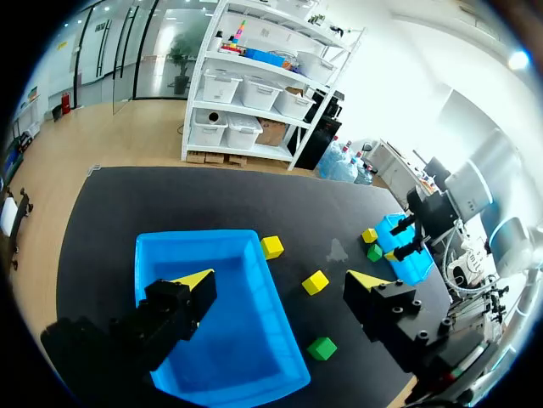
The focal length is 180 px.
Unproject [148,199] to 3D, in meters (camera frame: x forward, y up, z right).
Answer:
(0.278, 0.016, -0.256)

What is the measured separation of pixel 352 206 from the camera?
0.545 metres

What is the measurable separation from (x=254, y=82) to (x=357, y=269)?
4.631ft

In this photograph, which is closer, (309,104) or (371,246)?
(371,246)

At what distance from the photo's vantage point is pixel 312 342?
229mm

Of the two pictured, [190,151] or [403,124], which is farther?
[403,124]

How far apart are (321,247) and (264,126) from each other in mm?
1483

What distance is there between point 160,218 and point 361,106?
114.29 inches

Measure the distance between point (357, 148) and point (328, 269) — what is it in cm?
299.1

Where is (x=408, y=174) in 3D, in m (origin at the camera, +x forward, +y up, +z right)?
(2.507, 0.577, 2.261)

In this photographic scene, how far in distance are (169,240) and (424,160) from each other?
142.91 inches

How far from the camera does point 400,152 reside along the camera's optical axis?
7.469 feet

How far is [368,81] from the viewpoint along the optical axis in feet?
6.307

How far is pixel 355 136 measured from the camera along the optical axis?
2.612 metres

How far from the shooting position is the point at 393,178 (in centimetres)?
280.3

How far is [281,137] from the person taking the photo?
68.00 inches

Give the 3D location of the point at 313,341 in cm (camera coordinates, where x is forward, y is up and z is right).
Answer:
(23.1, -22.0, 5.6)

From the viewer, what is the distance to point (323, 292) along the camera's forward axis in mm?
303

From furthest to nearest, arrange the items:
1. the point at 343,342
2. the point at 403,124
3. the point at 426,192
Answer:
1. the point at 403,124
2. the point at 426,192
3. the point at 343,342

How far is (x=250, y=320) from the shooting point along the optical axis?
0.225 m

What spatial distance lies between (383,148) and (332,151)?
1.691 metres

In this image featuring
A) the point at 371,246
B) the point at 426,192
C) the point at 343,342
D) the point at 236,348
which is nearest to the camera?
the point at 236,348

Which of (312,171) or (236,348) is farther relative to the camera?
(312,171)
